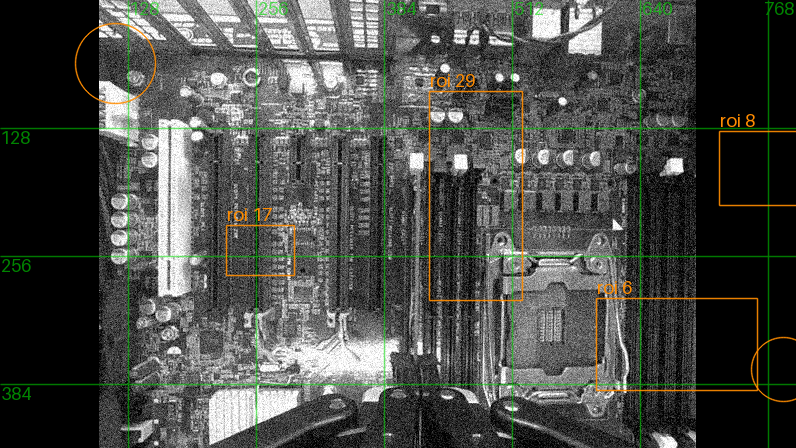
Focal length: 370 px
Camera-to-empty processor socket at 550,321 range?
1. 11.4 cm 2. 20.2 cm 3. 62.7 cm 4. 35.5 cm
2
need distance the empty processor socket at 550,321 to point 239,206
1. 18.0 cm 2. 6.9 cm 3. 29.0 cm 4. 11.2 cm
1
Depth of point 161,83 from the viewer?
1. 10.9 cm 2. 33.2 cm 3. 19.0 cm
3
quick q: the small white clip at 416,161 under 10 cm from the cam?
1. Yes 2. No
2
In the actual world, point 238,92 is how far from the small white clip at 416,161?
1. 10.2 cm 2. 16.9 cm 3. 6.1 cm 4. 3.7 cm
1
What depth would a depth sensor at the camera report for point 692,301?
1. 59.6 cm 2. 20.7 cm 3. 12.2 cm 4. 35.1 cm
2
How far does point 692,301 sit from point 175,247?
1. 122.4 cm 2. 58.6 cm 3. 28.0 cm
3
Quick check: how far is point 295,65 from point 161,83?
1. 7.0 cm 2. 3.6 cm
1
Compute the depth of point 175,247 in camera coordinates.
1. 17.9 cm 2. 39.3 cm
1
